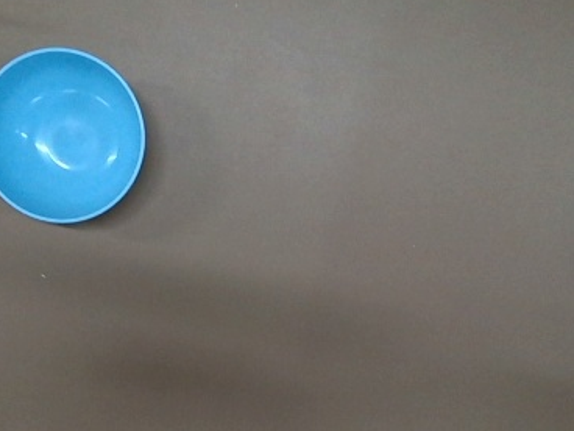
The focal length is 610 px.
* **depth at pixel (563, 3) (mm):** 538
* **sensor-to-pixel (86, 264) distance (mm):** 518
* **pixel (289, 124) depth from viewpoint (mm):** 525
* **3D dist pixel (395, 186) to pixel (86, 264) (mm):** 278
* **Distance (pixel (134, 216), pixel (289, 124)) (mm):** 155
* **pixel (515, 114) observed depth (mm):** 541
